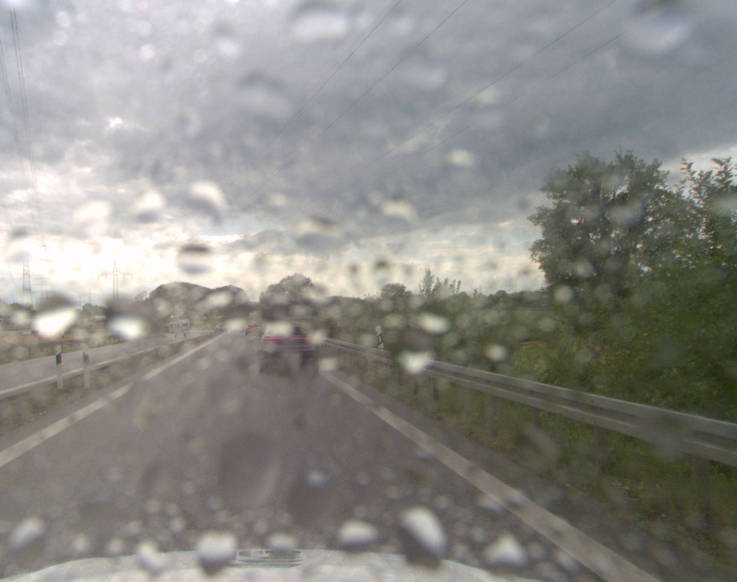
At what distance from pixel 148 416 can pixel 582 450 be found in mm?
6322

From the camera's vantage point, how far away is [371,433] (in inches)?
325

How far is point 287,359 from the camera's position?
16686 millimetres

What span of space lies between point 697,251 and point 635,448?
96.3 inches

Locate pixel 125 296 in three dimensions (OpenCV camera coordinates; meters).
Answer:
(-6.13, 0.13, 14.44)

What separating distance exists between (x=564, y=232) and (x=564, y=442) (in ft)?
264

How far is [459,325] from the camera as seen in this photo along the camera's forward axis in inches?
711

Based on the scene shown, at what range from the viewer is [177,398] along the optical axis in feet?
38.6

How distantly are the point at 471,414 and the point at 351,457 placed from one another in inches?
129

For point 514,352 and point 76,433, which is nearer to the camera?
point 76,433

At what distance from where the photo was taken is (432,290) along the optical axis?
22.9m

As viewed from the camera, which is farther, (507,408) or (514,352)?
(514,352)

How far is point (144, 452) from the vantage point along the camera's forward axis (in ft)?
22.0

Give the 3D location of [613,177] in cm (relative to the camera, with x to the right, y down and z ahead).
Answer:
(2906, -1373, 8520)

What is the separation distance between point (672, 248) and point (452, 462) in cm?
399

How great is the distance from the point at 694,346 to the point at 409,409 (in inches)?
174

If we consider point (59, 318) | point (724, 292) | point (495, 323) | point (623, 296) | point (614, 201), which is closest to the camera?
point (724, 292)

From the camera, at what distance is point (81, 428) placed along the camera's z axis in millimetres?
8192

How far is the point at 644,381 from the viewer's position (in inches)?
380

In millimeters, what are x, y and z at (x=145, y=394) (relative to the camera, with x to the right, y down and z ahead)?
(-4664, 2129, 12003)

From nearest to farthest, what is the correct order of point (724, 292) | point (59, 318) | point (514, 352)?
point (724, 292) → point (59, 318) → point (514, 352)

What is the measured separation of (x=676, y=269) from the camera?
8.63 metres

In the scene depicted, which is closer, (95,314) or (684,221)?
(684,221)
